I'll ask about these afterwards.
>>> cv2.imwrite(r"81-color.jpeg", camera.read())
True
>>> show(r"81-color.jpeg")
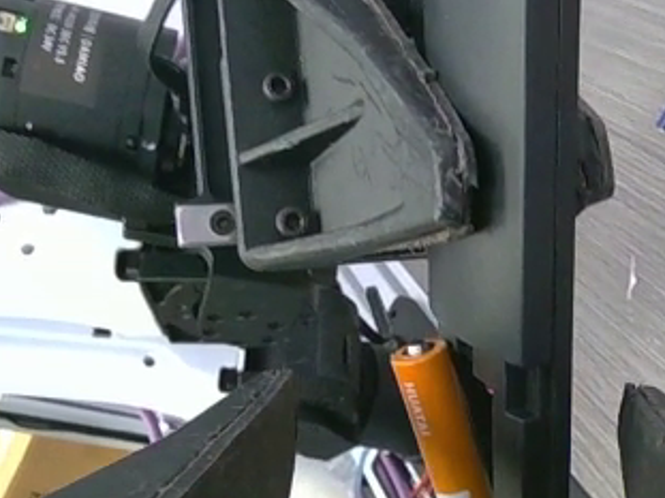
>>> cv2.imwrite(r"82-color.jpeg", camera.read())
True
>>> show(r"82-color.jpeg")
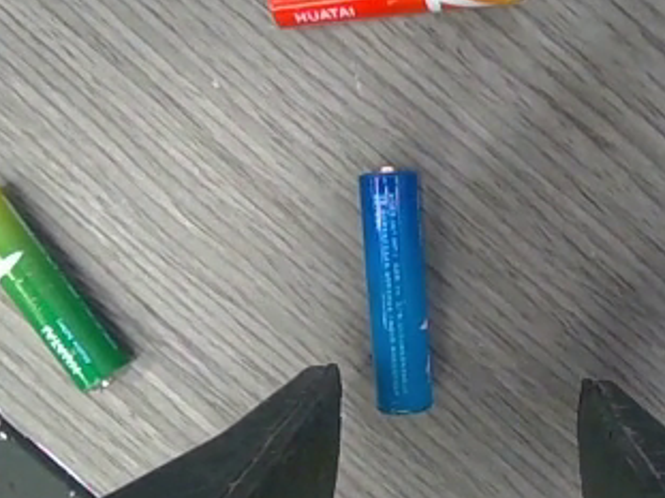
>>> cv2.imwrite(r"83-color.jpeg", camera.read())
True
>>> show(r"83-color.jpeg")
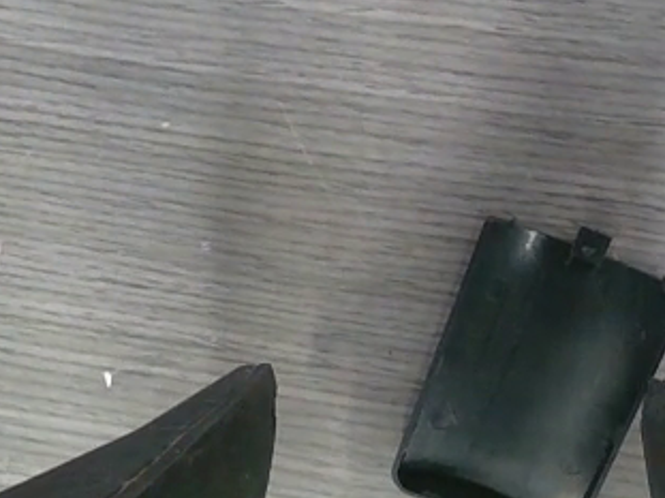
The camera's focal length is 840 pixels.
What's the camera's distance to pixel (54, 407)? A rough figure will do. 182 millimetres.
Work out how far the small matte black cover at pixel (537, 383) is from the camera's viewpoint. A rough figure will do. 152 millimetres.
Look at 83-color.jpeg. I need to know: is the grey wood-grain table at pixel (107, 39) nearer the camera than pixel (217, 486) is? No.
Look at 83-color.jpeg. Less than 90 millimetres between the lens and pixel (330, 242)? No.
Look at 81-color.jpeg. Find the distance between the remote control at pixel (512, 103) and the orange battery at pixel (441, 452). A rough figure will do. 61 millimetres.
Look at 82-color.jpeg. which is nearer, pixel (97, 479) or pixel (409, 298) Pixel (409, 298).
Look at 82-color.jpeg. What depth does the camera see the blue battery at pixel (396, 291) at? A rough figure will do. 144 millimetres.
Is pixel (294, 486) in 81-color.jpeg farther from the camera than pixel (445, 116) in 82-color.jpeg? Yes.
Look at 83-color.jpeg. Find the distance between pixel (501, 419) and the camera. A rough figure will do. 156 millimetres.
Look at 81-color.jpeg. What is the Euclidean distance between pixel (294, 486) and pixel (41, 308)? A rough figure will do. 364 millimetres.
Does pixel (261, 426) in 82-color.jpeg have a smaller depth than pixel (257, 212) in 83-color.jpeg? Yes.
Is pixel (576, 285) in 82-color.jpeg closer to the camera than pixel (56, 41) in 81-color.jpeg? Yes.
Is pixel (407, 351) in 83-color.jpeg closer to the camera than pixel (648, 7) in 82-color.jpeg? No.
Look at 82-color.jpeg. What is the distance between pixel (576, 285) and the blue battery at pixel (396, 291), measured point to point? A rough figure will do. 32 millimetres.
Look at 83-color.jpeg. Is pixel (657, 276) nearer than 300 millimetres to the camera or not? Yes.
